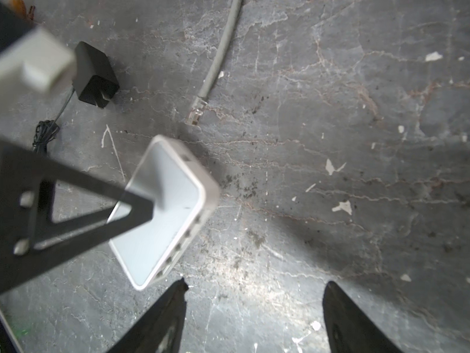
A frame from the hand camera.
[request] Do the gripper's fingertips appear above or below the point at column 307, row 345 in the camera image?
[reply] above
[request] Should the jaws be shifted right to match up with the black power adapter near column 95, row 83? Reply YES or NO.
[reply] NO
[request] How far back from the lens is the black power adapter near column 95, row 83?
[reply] 20.2cm
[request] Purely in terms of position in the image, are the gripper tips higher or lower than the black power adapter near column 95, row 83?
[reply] lower
